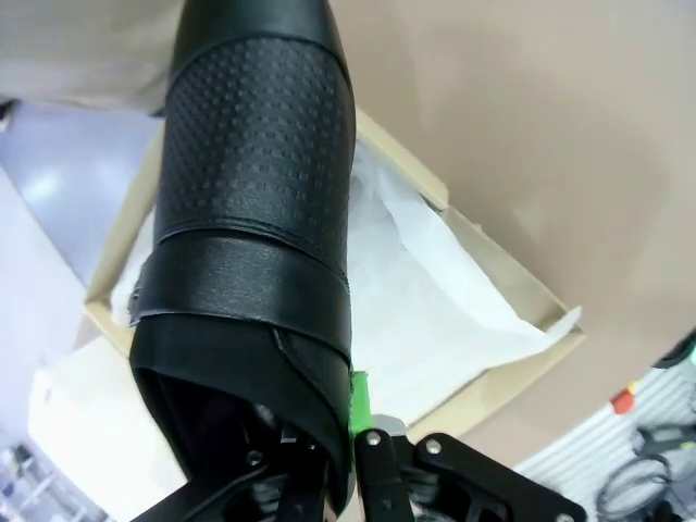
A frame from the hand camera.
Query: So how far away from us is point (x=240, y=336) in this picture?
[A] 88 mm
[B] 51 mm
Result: A
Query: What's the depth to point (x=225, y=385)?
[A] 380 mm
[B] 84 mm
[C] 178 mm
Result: B
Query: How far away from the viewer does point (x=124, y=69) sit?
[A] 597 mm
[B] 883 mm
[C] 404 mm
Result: C
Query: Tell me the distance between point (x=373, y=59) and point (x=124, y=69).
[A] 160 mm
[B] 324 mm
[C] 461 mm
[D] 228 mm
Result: B
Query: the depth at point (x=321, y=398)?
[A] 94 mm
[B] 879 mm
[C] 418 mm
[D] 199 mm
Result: A
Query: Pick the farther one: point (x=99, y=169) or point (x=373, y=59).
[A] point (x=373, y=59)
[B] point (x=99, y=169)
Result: B
